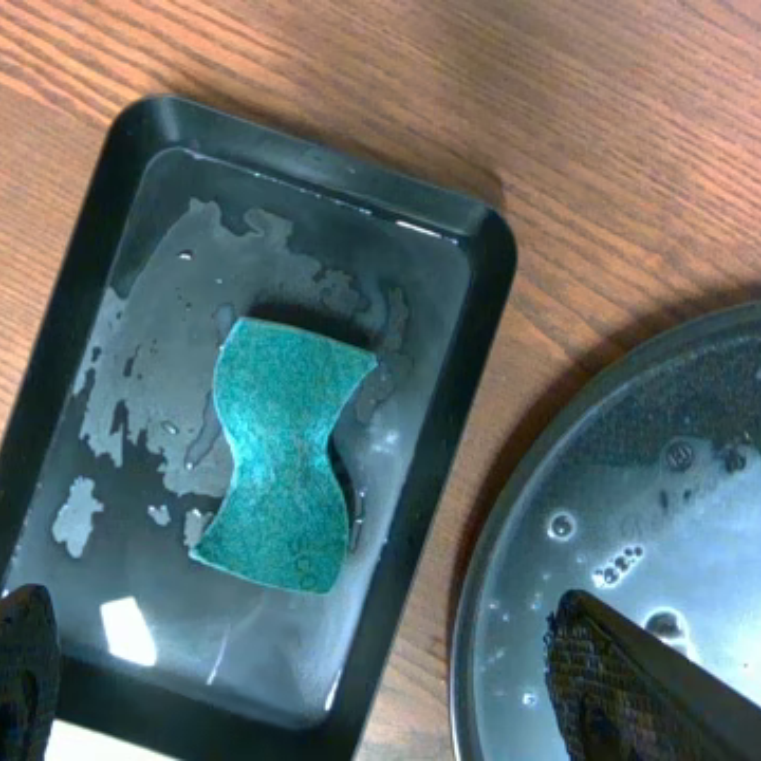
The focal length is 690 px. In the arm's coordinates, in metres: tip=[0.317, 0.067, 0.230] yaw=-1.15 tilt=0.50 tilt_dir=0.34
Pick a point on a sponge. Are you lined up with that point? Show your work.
Sponge: at (290, 373)
Where the gripper would land: (277, 477)
Offset right in the picture ≈ 0.004 m
Offset up in the picture ≈ 0.046 m
Picture right, in the arm's axes = (cos(yaw), sin(yaw)) = (cos(-1.15), sin(-1.15)) = (0.408, -0.913)
Picture up, in the arm's axes = (-sin(yaw), cos(yaw)) = (0.913, 0.408)
Move = offset right × picture right + offset up × picture up = 0.004 × (0.408, -0.913) + 0.046 × (0.913, 0.408) = (0.044, 0.015) m
New position = tip + move = (0.317, 0.067) + (0.044, 0.015) = (0.361, 0.082) m
Distance to move = √(0.044² + 0.015²) = 0.046 m
Lined up (within 0.02 m)? 0.046 ≥ 0.02, so no
